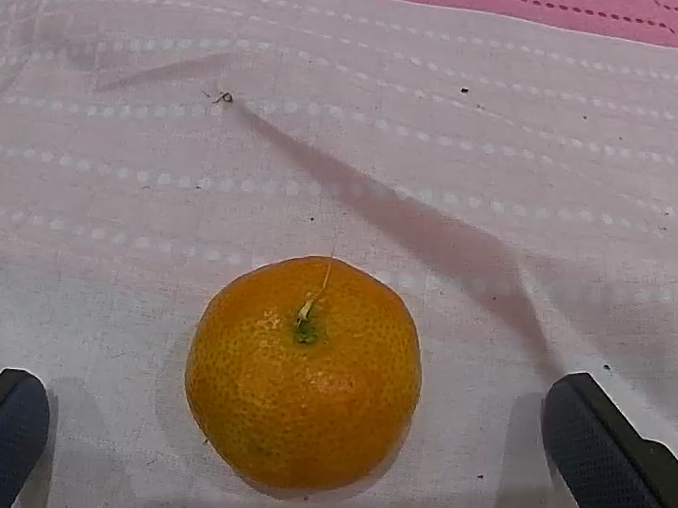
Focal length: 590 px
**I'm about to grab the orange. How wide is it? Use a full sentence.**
The orange measures 4.1 cm across.

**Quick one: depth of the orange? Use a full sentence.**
The camera sees the orange at a depth of 9.0 cm.

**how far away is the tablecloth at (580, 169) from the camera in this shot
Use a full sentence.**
Measured from the camera, the tablecloth is 14.6 cm away.

